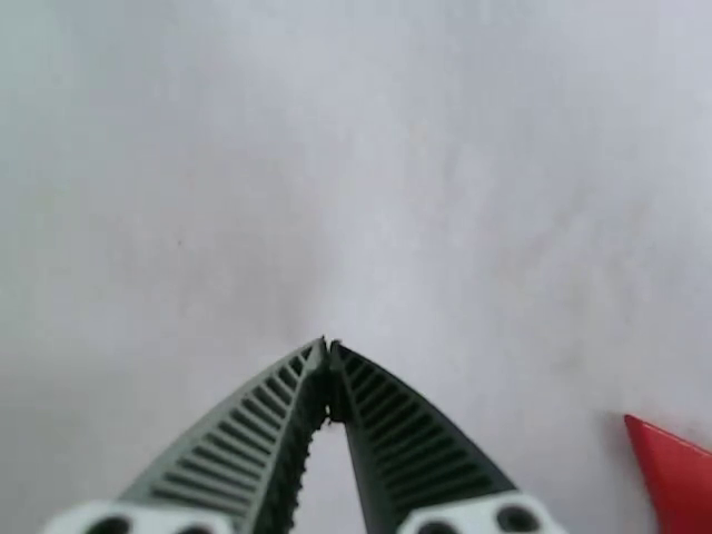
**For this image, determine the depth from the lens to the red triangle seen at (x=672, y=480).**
148 millimeters.

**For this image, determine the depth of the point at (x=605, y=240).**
147 millimeters.

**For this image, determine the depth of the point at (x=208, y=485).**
82 millimeters.

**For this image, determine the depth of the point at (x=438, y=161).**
146 millimeters.

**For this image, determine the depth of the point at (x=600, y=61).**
146 millimeters.

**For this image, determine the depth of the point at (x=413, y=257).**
146 millimeters.

